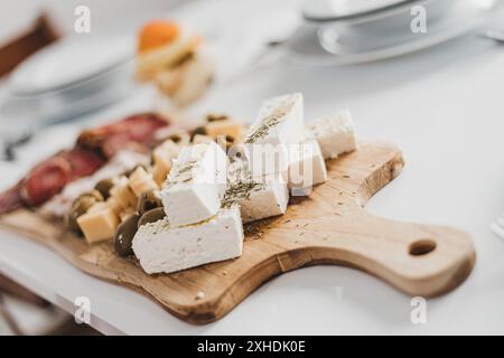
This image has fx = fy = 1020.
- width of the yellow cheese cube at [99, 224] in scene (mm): 19
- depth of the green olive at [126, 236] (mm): 561
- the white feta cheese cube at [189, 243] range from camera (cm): 52.1
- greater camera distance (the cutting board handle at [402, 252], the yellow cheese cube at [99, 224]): yellow cheese cube
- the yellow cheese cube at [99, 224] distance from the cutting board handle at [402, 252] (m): 0.191
